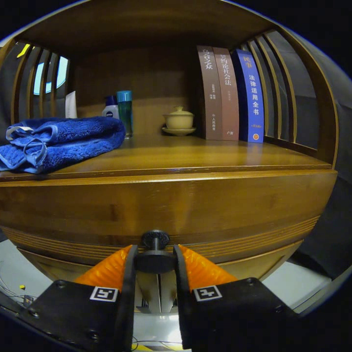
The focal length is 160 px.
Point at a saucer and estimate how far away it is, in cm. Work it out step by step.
Pixel: (179, 132)
Opposite edges: (163, 131), (194, 131)
Size in the image = 194 - 163 = 31 px
Actual size ~ 7.2 cm
Distance from the camera = focal length * actual size / size in the image = 160 * 7.2 / 31 = 37.2 cm
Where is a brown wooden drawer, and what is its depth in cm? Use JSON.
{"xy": [153, 207], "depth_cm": 12.7}
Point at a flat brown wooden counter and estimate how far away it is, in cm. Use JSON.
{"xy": [192, 156], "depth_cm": 16.5}
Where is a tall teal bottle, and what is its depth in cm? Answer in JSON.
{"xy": [124, 112], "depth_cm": 34.9}
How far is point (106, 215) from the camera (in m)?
0.130
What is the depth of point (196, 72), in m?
0.286
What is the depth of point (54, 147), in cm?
14.3
